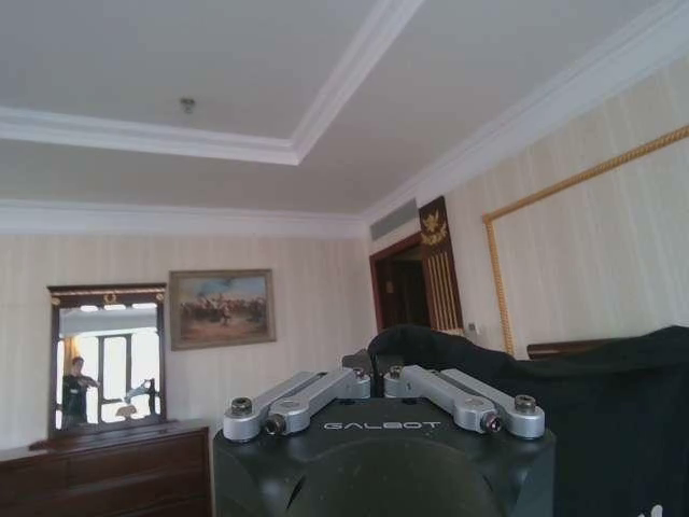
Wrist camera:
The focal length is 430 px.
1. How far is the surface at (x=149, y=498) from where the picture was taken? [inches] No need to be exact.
About 97 in from the camera.
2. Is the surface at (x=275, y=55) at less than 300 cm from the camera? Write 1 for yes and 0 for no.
1
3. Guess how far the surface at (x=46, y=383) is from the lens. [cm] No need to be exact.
The surface at (x=46, y=383) sits about 276 cm away.
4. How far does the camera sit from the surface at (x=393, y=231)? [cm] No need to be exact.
It's about 362 cm away.
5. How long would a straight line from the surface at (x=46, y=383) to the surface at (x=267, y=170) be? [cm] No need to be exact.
202 cm
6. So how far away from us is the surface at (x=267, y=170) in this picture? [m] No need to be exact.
Depth: 2.86 m.
